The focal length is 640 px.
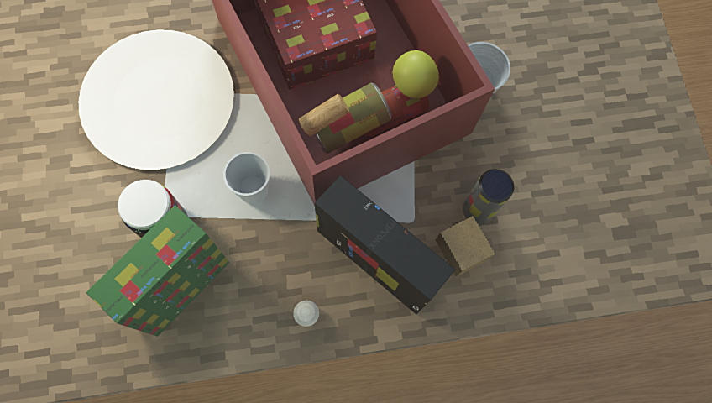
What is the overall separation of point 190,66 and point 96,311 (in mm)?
440

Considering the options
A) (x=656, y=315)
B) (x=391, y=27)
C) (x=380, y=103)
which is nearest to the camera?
(x=380, y=103)

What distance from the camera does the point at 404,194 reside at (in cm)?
107.6

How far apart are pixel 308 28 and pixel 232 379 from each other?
969mm

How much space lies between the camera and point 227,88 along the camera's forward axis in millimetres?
1107

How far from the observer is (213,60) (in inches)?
44.18

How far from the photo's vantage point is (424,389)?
64.70 inches

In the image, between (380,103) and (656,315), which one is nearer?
(380,103)

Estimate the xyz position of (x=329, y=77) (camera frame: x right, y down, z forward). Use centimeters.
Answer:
(-4.7, -21.8, 113.0)

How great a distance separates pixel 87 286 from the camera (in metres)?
1.02

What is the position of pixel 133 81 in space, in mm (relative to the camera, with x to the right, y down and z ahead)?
(-386, -209, 1116)

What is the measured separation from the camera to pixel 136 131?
1089 millimetres

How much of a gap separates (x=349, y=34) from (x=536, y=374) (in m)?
1.06

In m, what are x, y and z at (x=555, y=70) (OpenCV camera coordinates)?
(0.358, -0.236, 1.152)

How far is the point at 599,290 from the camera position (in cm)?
103.9

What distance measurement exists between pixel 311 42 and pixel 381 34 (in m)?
0.17

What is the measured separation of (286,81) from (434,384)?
92.6cm

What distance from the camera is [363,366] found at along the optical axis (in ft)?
5.43

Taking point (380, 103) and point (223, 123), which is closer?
point (380, 103)

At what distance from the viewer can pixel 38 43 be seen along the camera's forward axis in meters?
1.14

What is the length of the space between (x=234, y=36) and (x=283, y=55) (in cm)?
8.3

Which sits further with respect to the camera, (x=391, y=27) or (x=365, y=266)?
(x=391, y=27)

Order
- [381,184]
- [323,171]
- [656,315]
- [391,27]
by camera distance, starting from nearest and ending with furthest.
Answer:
[323,171]
[381,184]
[391,27]
[656,315]
